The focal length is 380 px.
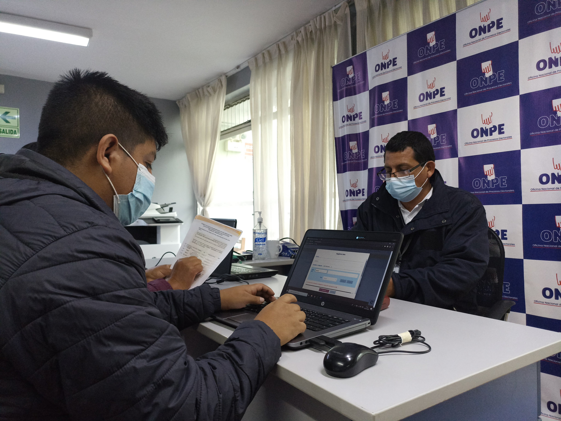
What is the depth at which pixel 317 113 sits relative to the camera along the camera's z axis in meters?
3.58

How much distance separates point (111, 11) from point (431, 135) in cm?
298

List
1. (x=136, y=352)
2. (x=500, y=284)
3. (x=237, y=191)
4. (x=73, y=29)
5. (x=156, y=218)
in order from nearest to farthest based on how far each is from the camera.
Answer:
(x=136, y=352) → (x=500, y=284) → (x=73, y=29) → (x=156, y=218) → (x=237, y=191)

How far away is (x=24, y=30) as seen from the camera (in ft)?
12.0

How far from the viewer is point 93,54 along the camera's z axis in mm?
4387

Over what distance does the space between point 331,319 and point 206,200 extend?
4.95m

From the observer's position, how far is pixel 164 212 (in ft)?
15.3

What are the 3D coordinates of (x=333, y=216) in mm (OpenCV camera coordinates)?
(475, 56, 3439)

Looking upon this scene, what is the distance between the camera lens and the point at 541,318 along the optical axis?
1.88 m

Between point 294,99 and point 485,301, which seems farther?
point 294,99

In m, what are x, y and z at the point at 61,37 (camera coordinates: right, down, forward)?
(-2.18, -1.73, 3.79)

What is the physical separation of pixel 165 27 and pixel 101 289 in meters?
3.79

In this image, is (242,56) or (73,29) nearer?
(73,29)

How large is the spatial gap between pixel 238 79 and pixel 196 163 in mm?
1529

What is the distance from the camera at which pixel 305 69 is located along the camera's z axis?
3758 millimetres

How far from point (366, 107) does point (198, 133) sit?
11.6 ft

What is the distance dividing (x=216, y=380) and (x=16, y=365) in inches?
12.2

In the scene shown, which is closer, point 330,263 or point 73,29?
point 330,263

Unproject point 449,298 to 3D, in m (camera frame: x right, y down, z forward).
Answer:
(0.70, 0.36, 1.57)

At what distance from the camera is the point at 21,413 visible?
601 mm

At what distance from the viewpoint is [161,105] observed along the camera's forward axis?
6.16 meters

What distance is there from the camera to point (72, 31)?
3.67 meters

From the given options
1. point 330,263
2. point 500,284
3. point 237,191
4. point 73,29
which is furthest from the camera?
point 237,191
